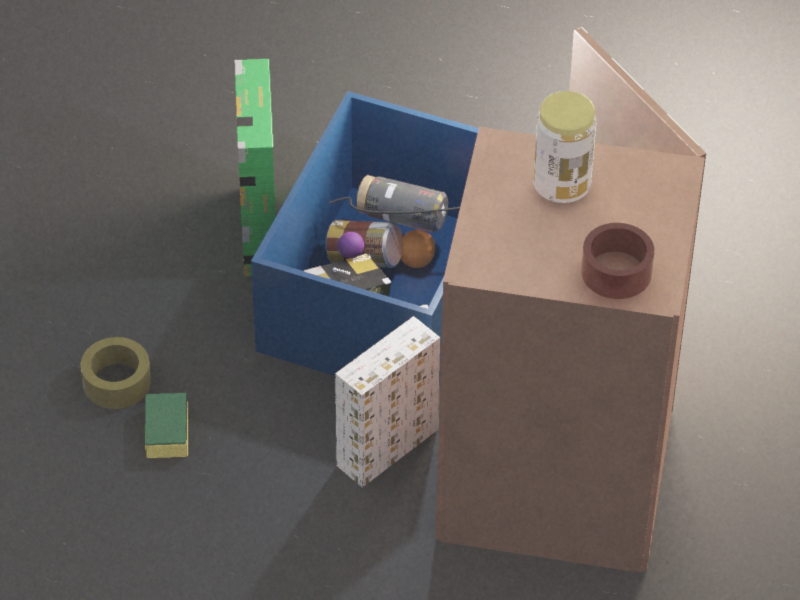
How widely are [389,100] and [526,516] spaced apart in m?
0.995

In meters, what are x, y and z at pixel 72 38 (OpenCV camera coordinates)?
(-0.582, -0.465, 4.963)

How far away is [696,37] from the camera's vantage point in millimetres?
4977

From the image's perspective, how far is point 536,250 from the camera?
384.2 centimetres

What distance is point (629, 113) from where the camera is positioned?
4.087 metres

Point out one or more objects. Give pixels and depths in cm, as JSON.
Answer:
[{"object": "jar", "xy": [402, 200], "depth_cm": 450.6}, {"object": "can", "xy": [374, 238], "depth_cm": 451.8}]

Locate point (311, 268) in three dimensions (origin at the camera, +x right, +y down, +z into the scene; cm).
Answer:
(-14.6, -5.2, 460.8)

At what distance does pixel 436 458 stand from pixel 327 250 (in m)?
0.422

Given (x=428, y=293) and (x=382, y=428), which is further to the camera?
(x=428, y=293)

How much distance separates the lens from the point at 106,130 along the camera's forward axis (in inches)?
189.59

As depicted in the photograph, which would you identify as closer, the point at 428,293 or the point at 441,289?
the point at 441,289

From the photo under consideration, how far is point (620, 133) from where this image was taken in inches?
162.93

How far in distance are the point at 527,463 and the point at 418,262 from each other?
610mm

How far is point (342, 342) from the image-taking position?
14.407 ft

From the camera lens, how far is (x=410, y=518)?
4280 millimetres

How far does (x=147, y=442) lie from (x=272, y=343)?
278 millimetres

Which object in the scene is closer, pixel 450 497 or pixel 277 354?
pixel 450 497

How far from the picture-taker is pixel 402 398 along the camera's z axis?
13.927 feet
